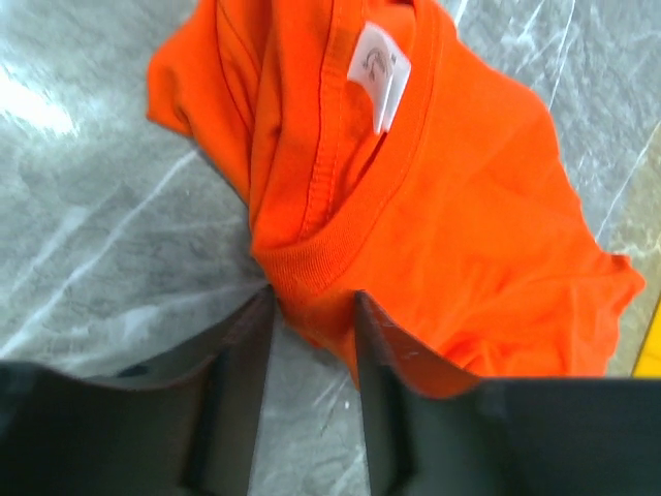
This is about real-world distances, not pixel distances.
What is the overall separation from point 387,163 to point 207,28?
0.08 m

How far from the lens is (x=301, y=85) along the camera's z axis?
0.14 m

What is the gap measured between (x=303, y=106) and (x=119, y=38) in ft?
0.22

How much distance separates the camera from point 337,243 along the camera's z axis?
151 mm

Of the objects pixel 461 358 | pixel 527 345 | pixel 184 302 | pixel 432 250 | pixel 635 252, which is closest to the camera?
pixel 184 302

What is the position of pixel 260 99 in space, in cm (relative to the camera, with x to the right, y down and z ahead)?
(-2.5, -5.5, 14.6)

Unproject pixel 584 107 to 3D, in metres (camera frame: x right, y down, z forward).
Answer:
(0.196, -0.110, 0.308)

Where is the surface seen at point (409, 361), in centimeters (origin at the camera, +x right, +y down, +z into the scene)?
(1.7, 2.3, 8.3)

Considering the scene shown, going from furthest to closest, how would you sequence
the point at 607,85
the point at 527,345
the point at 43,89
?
the point at 607,85 > the point at 527,345 > the point at 43,89

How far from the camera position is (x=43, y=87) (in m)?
0.13

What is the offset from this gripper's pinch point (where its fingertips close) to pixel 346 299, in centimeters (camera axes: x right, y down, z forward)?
(1.3, 0.1, 0.9)

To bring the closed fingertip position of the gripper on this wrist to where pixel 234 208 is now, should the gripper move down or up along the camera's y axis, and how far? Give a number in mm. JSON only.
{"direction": "up", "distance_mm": 35}

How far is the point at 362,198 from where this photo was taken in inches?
6.17

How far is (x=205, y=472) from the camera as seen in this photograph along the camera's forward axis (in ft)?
0.23

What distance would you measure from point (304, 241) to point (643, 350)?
19.24 inches

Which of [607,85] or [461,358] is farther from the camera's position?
[607,85]

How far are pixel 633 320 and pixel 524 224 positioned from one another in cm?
30.6

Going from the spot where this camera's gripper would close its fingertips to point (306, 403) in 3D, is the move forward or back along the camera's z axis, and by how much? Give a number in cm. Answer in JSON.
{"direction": "forward", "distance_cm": 5.5}

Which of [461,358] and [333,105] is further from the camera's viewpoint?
[461,358]

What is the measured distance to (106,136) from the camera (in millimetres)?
138

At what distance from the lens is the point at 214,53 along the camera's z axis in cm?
14.5

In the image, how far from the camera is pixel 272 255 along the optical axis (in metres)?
0.15

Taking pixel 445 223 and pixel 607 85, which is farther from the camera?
pixel 607 85

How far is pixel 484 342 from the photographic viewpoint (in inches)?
9.06

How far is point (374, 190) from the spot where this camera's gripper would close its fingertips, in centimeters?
4.9

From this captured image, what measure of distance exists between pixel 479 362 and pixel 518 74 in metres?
0.18

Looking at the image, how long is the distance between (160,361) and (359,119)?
0.11m
